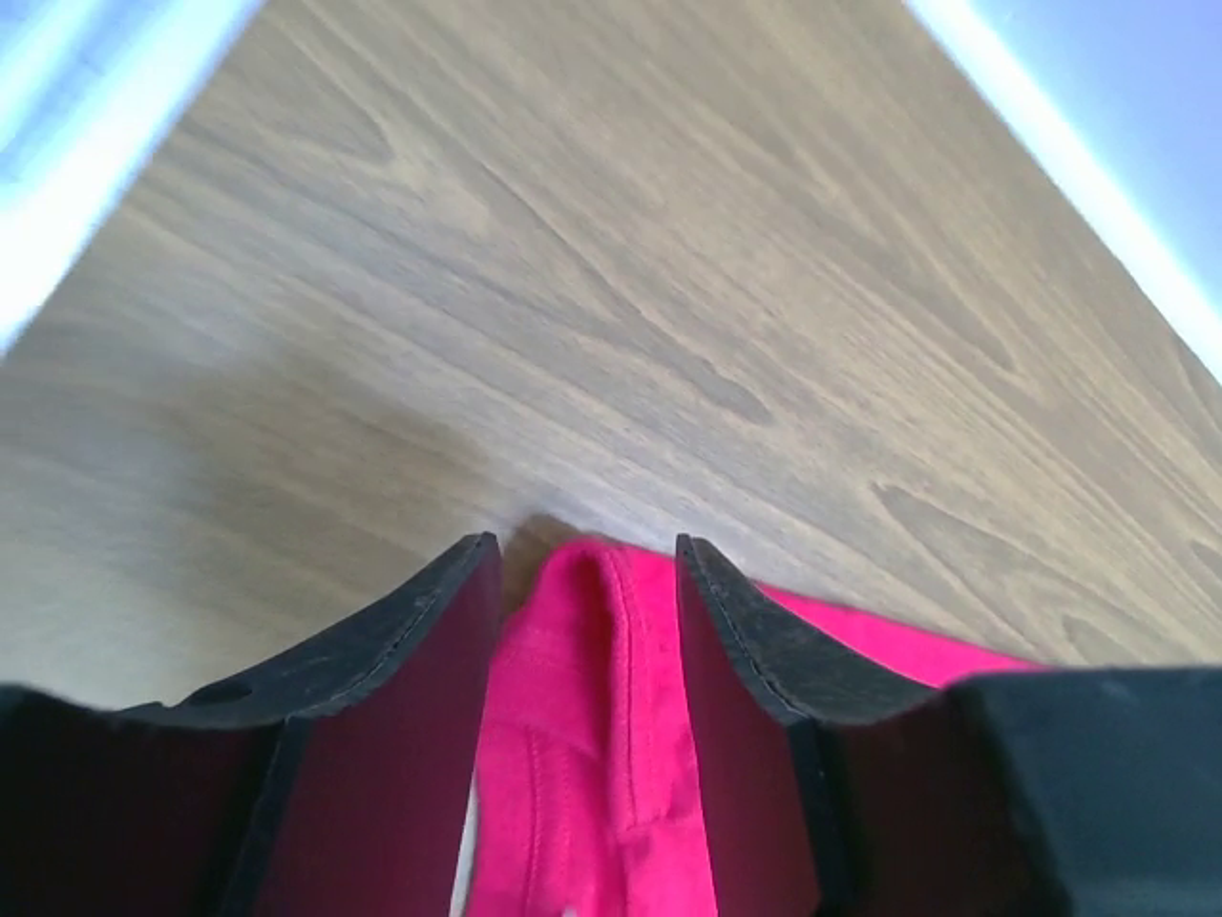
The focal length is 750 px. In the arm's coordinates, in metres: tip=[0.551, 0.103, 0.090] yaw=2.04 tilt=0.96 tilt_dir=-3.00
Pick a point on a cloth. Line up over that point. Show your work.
Cloth: at (592, 826)
Spot straight below the gripper: (500, 527)
Offset right in the picture ≈ 0.026 m
Offset up in the picture ≈ -0.088 m
Picture right, in the arm's axes = (cos(yaw), sin(yaw)) = (cos(2.04), sin(2.04)) = (-0.452, 0.892)
Picture up, in the arm's axes = (-sin(yaw), cos(yaw)) = (-0.892, -0.452)
Move = offset right * picture right + offset up * picture up = 0.026 * (-0.452, 0.892) + (-0.088) * (-0.892, -0.452) = (0.067, 0.063) m
Goal = tip + move = (0.551, 0.103) + (0.067, 0.063) = (0.618, 0.166) m
Length of the move = sqrt(0.067^2 + 0.063^2) = 0.092 m
Lined up to begin with (within 0.02 m)? 0.092 >= 0.02, so no
